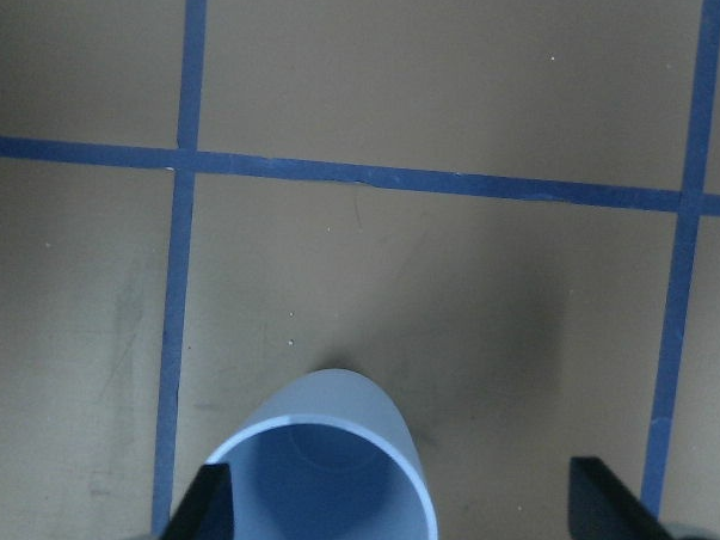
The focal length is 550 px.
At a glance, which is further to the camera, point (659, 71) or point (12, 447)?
point (12, 447)

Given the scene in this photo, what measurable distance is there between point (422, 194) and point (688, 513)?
7.82 inches

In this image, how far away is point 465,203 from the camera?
259mm

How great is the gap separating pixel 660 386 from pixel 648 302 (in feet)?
0.132

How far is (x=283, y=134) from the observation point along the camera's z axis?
26.1 cm

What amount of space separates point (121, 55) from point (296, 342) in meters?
0.159

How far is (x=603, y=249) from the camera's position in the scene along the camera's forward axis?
258 mm

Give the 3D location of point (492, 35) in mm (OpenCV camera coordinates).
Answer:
(60, -106, 253)

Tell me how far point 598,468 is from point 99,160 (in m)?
0.246

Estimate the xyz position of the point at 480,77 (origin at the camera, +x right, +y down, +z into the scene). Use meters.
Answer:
(0.055, -0.088, 0.254)

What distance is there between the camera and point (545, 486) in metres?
0.267

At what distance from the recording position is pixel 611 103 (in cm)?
25.3

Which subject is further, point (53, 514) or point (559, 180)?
point (53, 514)

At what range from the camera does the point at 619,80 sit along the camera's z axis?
25.2cm

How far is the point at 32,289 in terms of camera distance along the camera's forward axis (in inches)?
10.69

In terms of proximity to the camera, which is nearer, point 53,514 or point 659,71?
point 659,71

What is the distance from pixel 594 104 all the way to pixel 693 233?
0.075 metres

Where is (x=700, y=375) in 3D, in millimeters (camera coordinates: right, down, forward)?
(159, 50, 260)

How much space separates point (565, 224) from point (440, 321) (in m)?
0.074

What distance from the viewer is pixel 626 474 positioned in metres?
0.265

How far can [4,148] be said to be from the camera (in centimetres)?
26.6
